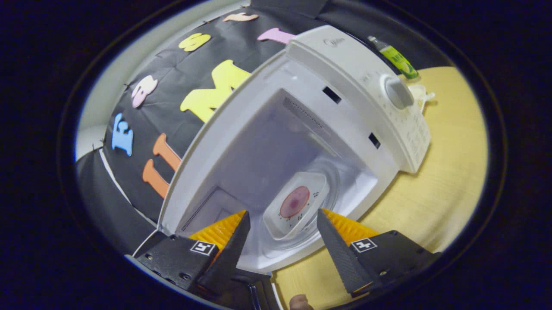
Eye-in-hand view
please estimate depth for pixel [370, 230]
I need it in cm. About 8.1 centimetres
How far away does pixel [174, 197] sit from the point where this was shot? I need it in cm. About 12.6 centimetres
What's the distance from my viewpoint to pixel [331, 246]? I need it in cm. About 8.6 centimetres
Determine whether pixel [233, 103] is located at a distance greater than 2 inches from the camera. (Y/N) Y
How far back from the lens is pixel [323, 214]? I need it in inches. About 5.0 inches
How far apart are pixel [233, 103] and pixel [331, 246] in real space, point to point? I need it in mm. About 165 millimetres
